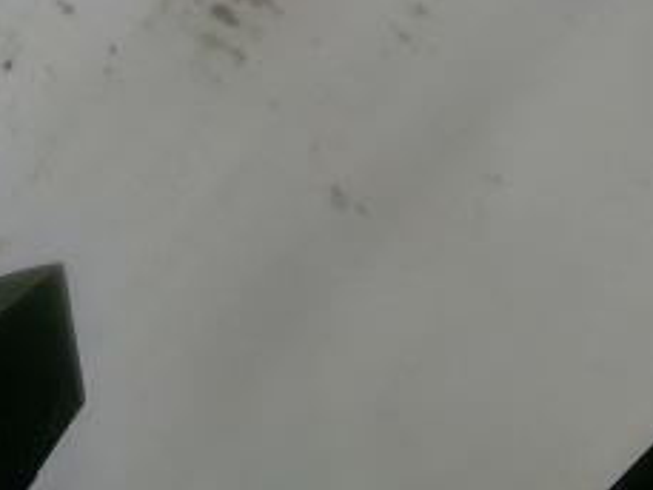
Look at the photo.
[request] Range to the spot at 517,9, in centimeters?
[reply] 23.1 centimeters from the camera.
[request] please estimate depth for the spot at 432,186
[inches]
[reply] I'd say 9.4 inches.
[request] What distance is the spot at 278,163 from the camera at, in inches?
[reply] Roughly 9.5 inches from the viewpoint.
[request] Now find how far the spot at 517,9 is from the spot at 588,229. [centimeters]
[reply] Just about 8.7 centimeters.
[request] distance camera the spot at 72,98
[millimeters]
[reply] The spot at 72,98 sits about 240 millimeters away.
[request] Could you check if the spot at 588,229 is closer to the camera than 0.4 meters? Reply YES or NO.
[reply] YES
